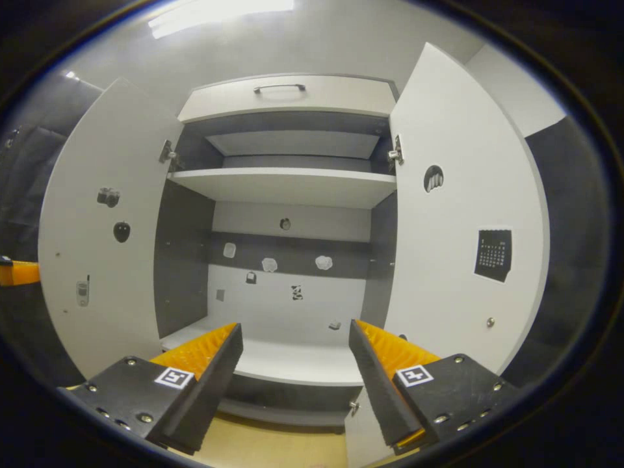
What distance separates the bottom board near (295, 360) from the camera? About 50.5 cm.
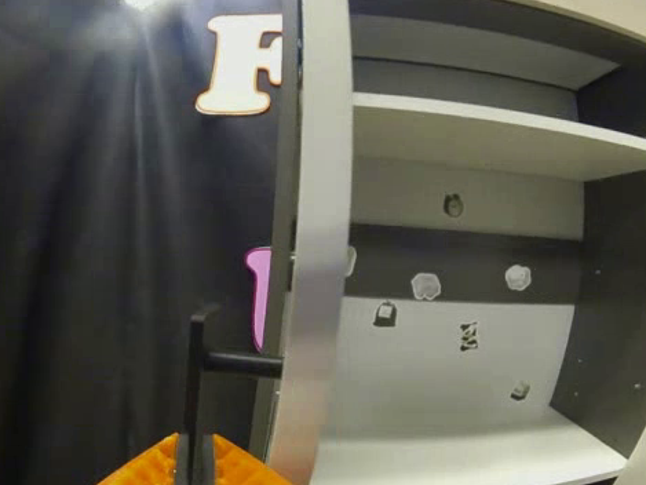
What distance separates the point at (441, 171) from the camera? About 64.1 cm.
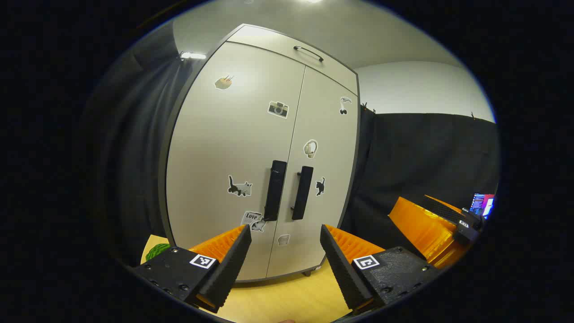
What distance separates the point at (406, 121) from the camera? About 65.6 cm.
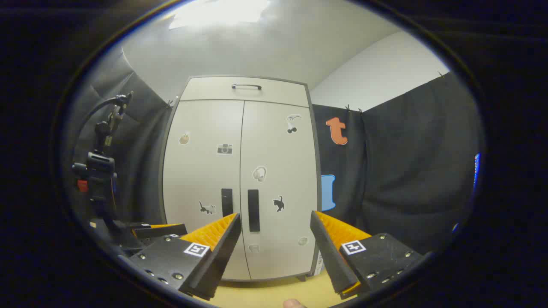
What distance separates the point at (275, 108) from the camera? About 44.1 cm.
